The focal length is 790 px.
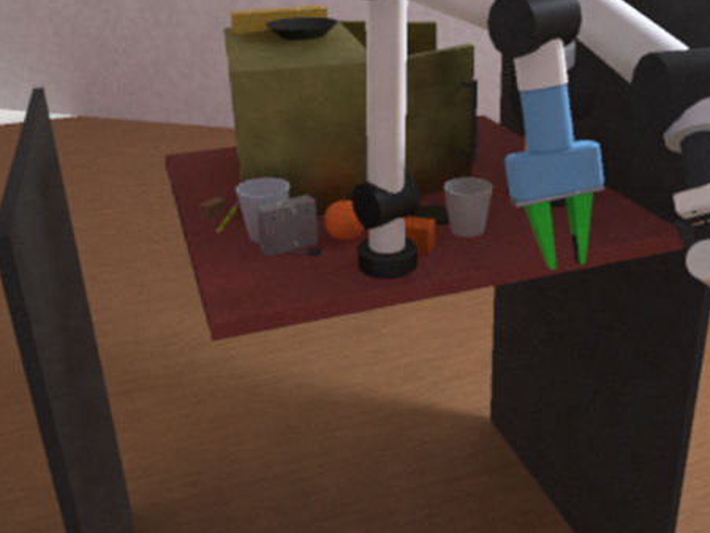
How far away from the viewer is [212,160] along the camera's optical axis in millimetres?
1669

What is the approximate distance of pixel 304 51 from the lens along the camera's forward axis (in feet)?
4.511

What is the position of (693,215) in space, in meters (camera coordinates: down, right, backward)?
(-0.062, 0.414, -0.945)

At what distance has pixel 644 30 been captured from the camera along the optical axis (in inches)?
41.05

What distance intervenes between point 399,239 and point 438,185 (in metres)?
0.328

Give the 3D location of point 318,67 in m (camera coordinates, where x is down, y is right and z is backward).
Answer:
(-0.323, -0.059, -1.264)

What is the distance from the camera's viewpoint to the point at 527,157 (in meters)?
0.840

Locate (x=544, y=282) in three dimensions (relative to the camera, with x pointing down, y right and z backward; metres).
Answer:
(0.037, 0.449, -1.850)

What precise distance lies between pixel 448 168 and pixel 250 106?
39.0cm

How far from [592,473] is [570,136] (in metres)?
1.174

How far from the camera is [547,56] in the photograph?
81.1 centimetres

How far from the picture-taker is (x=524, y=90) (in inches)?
33.05

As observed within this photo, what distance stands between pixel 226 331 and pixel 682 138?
2.116 ft

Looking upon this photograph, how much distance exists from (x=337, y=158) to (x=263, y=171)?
127 millimetres

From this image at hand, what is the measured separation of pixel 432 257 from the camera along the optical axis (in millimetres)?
1212

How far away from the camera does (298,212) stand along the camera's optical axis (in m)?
1.234

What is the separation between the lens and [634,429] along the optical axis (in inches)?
62.56
